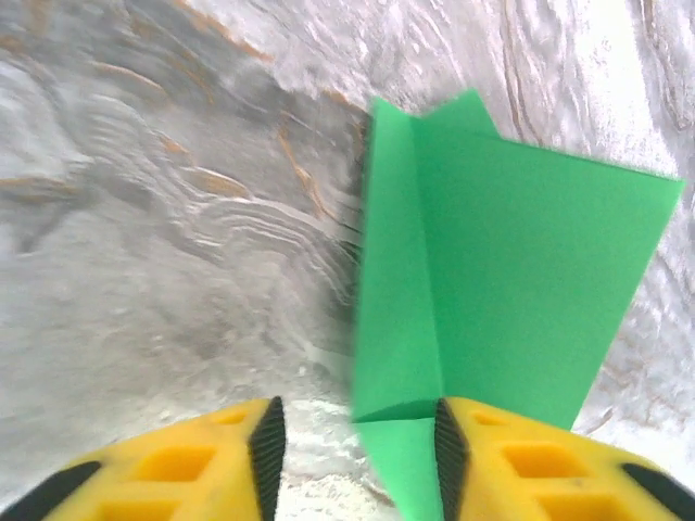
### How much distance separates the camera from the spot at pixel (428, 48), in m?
0.140 m.

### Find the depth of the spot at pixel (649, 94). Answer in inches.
8.6 in.

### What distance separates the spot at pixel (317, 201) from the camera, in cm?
12.3 cm.

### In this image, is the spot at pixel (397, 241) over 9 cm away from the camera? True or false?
True.

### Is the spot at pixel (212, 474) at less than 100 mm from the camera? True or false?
True.

